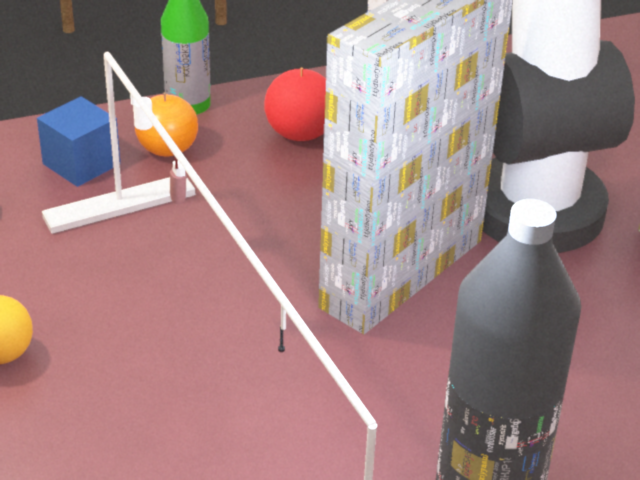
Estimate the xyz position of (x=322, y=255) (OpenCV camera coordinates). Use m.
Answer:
(0.002, 0.015, 1.234)

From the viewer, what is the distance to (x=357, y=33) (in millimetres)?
1089

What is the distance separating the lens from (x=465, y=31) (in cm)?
114.7

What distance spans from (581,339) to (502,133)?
219 mm

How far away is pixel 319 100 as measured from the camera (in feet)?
4.771

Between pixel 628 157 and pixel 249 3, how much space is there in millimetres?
2045

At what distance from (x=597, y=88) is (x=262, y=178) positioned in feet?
1.255

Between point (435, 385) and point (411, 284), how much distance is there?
12.3 cm

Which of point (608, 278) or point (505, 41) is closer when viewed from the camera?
point (505, 41)

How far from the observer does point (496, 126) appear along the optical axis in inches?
51.90

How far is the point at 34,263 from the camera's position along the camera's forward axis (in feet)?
4.328

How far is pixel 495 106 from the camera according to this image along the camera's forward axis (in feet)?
4.122

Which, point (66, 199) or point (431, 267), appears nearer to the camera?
point (431, 267)

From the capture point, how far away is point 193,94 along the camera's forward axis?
1519 mm

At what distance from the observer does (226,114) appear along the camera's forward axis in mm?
1540

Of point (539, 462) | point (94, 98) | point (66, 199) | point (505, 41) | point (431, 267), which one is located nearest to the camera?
point (539, 462)

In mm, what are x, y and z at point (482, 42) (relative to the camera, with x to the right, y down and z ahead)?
(146, -178, 1180)

